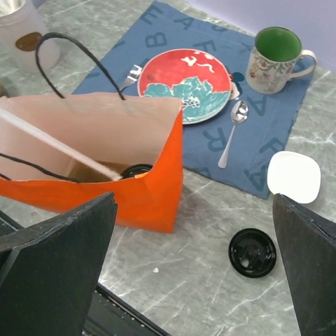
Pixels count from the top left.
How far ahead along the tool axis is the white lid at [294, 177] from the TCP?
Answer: ~25.0cm
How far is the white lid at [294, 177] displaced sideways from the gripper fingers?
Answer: 18.5cm right
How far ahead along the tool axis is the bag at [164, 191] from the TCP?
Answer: ~13.5cm
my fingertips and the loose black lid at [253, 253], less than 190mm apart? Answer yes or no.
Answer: no
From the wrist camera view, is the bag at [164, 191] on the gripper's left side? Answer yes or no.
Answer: yes
